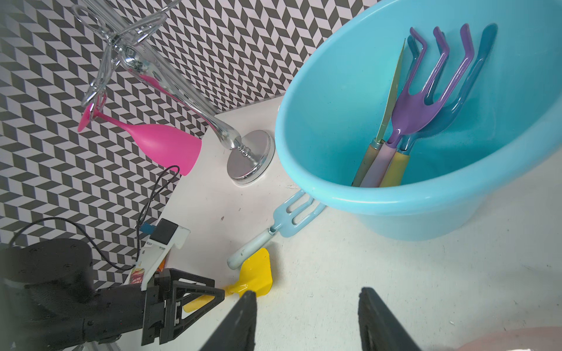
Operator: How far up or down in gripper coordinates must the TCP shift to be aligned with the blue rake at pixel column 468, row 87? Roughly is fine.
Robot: 3 inches up
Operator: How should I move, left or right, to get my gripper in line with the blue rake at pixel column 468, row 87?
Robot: Right
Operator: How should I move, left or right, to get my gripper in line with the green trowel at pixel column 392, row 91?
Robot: Right
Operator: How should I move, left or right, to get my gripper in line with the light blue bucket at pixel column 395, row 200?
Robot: Right
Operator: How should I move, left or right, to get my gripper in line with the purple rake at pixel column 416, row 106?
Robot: Right
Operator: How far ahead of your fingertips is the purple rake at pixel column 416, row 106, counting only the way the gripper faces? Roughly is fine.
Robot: 7 inches
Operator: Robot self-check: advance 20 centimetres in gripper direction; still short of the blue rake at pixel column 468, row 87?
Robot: No
